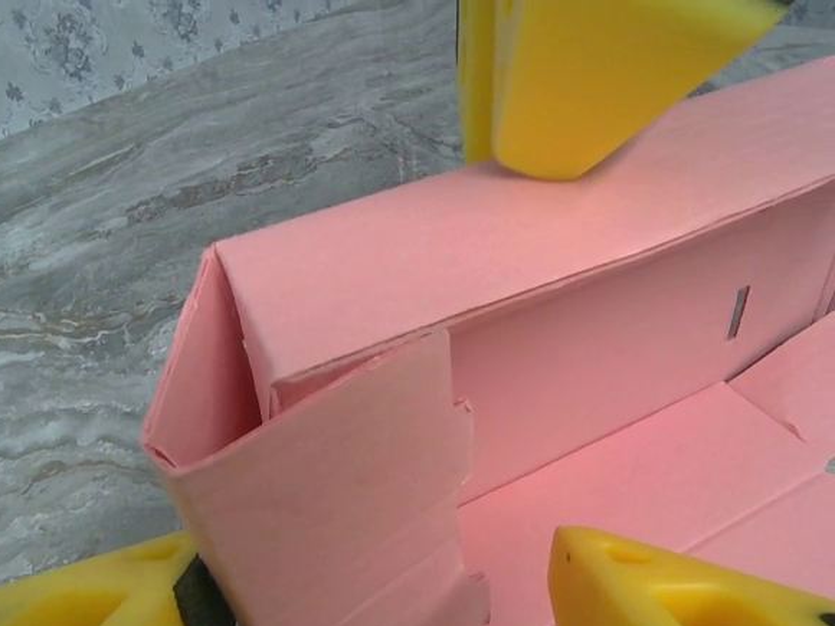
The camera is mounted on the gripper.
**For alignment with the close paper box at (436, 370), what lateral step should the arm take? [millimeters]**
Right by 6 millimeters.

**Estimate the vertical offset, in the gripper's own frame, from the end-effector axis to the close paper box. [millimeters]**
Up by 37 millimeters.

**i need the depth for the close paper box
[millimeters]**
Around 74 millimeters.

